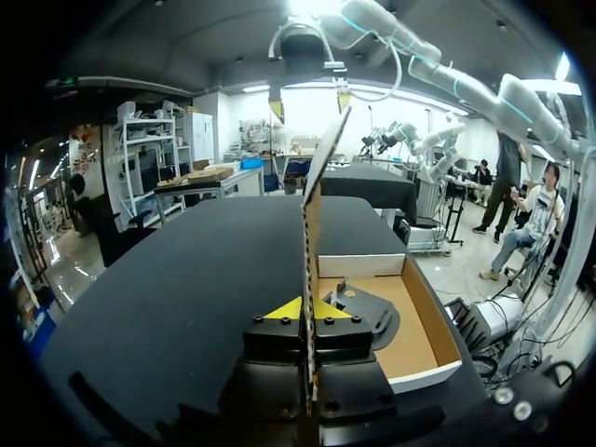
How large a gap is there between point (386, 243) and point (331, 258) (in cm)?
17.7

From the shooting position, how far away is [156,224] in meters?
2.274

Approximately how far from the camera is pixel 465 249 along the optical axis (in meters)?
1.728

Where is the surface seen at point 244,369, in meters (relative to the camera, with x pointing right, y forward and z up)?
(-0.023, 0.057, -0.051)

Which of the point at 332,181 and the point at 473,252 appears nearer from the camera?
the point at 332,181

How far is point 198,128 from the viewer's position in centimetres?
308.2

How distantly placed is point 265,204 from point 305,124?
14.058 feet

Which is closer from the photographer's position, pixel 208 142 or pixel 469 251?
pixel 469 251

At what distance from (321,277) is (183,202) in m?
3.606

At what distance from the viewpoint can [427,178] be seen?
161.3 cm

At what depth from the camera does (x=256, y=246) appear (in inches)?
16.17

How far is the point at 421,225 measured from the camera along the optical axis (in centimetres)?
158.5

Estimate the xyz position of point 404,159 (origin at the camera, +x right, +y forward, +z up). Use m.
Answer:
(2.212, 3.837, 1.596)

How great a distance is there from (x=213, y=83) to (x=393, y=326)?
17.298ft

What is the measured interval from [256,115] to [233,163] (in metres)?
3.296

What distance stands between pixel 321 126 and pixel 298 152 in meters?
0.868

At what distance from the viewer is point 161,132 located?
7.480ft

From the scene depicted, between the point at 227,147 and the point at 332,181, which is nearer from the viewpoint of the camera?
the point at 332,181

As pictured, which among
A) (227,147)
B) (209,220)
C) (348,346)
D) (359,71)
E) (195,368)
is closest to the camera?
(348,346)

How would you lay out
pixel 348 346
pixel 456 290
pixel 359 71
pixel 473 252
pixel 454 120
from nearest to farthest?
pixel 348 346
pixel 454 120
pixel 456 290
pixel 473 252
pixel 359 71

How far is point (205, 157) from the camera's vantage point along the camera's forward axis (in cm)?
354.1

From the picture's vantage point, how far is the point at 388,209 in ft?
4.432

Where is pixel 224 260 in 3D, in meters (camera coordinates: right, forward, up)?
(-0.160, 0.359, -0.058)
